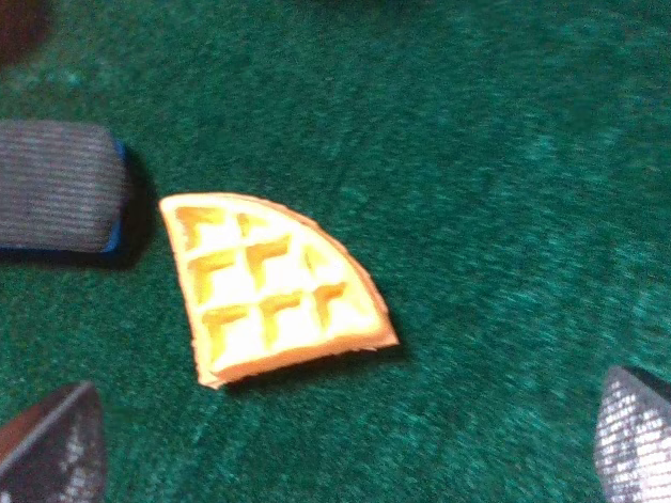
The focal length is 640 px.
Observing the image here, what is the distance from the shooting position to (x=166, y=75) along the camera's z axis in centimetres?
31.0

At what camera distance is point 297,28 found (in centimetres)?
31.3

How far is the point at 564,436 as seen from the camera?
29.6 centimetres

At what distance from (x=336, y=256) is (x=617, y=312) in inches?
5.42

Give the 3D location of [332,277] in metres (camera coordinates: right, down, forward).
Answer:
(-0.001, 0.011, 0.265)

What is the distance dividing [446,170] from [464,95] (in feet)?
0.123

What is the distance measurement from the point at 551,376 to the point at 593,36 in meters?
0.164

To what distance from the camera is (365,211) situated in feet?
0.999

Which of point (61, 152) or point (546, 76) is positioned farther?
point (546, 76)

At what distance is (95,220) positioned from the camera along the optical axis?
27.7 centimetres

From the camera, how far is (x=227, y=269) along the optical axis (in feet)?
0.894

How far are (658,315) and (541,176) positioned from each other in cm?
8.4

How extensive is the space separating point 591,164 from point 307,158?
0.443 ft

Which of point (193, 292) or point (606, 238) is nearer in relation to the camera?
point (193, 292)

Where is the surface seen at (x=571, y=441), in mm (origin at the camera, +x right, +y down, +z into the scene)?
(107, 87, 296)

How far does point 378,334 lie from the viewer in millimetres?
267

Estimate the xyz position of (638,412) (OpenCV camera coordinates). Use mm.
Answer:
(51, 27, 109)

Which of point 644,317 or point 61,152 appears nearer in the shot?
point 61,152

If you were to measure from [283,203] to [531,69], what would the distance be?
136mm

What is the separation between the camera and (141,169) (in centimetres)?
30.5

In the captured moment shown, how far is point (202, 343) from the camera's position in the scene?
0.268 metres
